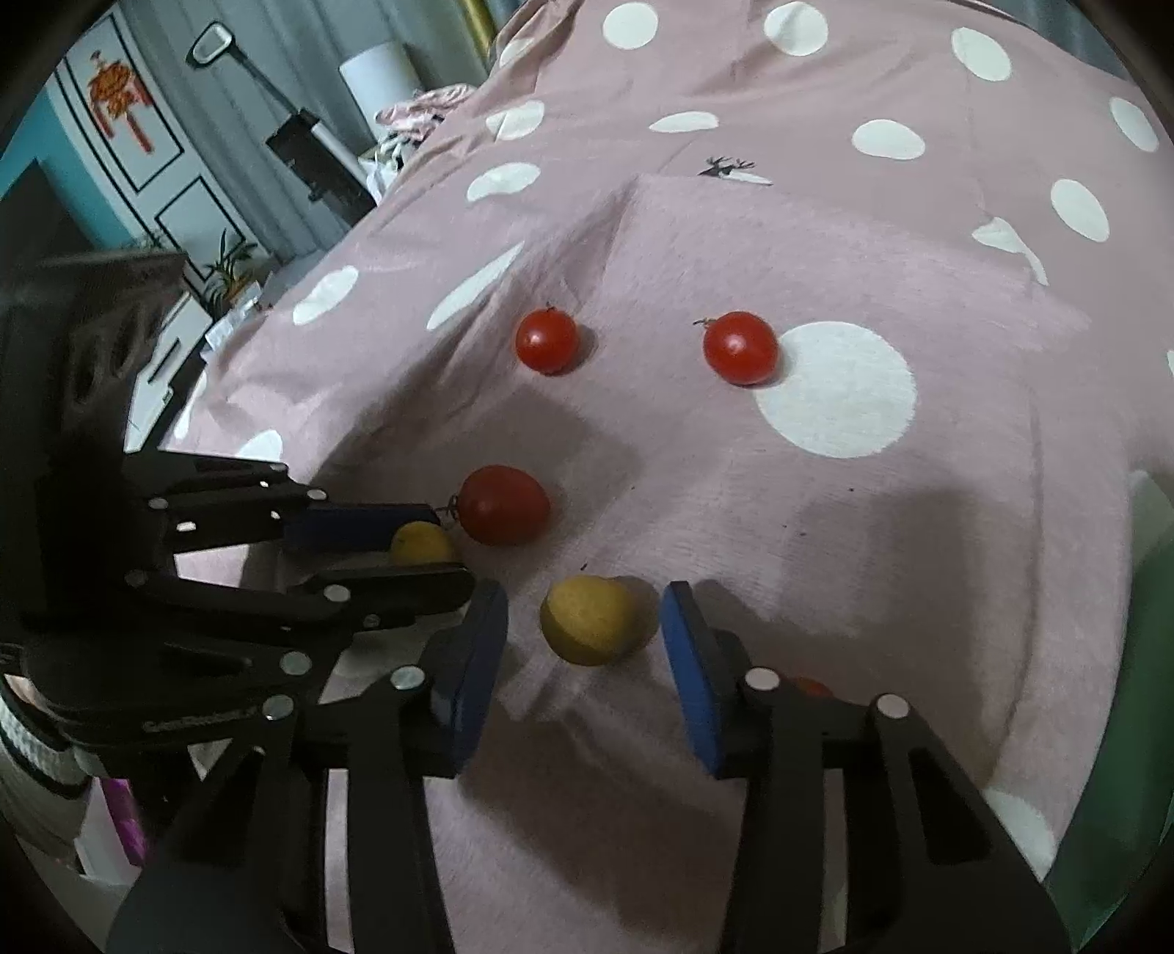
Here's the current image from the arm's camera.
<question>If a wiper moved leftward across the whole photo, which would it pass later, the tan fruit @ x=417, y=541 or the tomato @ x=739, y=346?</question>
<answer>The tan fruit</answer>
<question>If this photo were mirrored by mistake, on which side of the tan fruit @ x=417, y=541 would the tomato @ x=739, y=346 appear, left or right?</question>
<answer>Left</answer>
